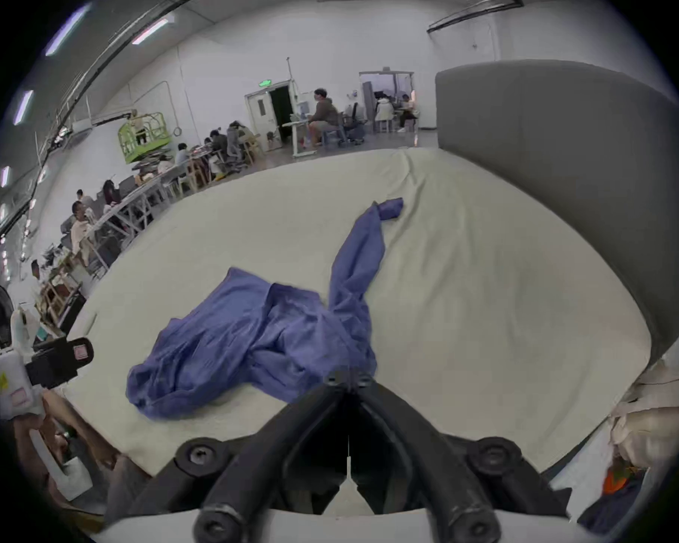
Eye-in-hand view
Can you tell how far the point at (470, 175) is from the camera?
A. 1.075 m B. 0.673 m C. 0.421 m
B
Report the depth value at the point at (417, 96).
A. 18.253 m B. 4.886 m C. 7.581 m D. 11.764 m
B
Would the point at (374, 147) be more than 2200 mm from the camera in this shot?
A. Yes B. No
A
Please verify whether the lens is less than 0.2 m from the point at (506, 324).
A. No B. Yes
A
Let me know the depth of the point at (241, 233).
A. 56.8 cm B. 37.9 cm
A
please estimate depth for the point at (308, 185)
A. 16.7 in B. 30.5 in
B
